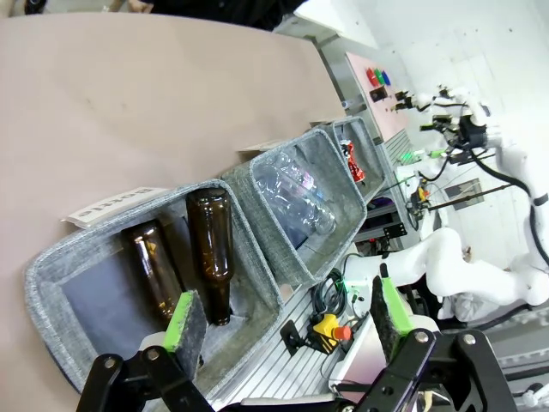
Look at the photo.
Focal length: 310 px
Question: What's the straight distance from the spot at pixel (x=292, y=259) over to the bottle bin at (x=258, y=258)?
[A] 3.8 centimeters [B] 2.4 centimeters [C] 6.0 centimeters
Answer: C

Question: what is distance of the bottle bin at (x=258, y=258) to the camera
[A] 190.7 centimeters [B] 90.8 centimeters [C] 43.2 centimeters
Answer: C

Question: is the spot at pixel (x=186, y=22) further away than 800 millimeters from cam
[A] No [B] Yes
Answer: A

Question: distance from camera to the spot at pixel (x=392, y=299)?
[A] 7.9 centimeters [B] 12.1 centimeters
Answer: B

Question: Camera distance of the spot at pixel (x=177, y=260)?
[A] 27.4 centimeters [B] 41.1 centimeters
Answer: B

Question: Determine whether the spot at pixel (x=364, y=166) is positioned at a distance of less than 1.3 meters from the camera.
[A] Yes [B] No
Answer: A

